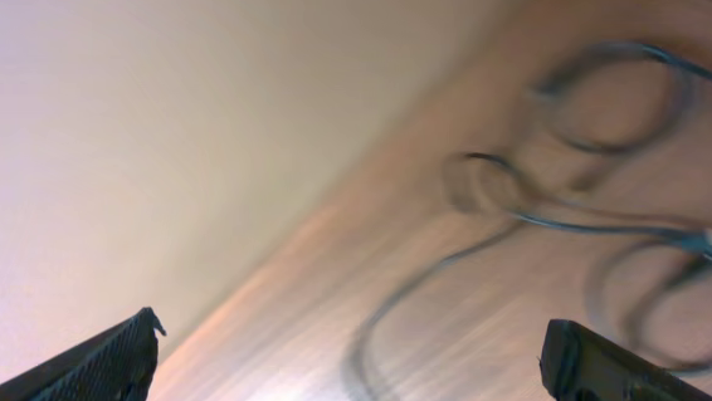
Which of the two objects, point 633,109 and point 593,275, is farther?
point 633,109

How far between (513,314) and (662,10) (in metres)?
0.330

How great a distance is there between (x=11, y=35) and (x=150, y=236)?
0.752ft

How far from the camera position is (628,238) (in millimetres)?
346

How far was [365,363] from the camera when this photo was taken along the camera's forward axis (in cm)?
42.9

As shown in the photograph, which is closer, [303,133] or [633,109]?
[633,109]

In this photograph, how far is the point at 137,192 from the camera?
0.404m

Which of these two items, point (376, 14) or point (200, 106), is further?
point (376, 14)

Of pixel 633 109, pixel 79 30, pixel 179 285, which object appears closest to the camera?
pixel 79 30

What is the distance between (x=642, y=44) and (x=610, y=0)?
0.220ft

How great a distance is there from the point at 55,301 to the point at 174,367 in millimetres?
195

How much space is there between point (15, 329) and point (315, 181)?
360 millimetres

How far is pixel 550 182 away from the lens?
394mm

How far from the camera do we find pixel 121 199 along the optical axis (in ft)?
1.309

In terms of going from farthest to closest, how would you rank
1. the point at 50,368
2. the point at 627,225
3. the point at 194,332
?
the point at 194,332, the point at 627,225, the point at 50,368

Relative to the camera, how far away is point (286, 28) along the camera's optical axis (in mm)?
371

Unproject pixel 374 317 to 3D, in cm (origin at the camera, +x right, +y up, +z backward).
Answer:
(2.0, -12.5, -44.2)

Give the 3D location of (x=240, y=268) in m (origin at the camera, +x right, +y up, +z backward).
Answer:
(-0.156, -0.092, -0.557)

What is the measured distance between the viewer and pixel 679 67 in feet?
1.206

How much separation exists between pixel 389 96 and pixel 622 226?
28.0 centimetres

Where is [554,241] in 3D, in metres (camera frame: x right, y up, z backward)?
(0.182, -0.038, -0.375)

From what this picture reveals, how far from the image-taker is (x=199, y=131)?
39.4 centimetres

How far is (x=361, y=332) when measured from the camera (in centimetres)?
44.3
